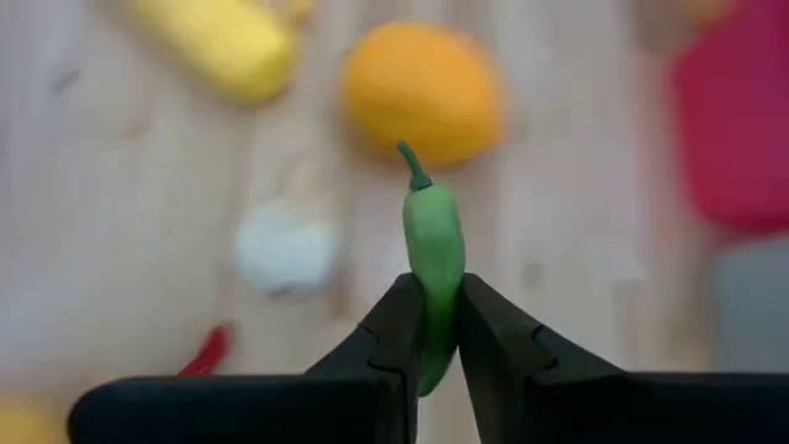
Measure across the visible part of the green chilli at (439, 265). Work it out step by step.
Physical size: about 1.4 cm
Endpoints: (411, 268), (465, 264)
Size in the image = sqrt((465 - 411)^2 + (268 - 264)^2) = 54 px
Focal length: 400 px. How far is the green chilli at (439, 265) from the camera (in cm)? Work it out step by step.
Depth = focal length * physical size / size in the image = 400 * 1.4 / 54 = 10.4 cm
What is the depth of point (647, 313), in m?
0.22
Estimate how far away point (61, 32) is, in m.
0.18
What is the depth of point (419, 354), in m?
0.09
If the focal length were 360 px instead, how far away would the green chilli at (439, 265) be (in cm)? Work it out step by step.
Depth = focal length * physical size / size in the image = 360 * 1.4 / 54 = 9.3 cm
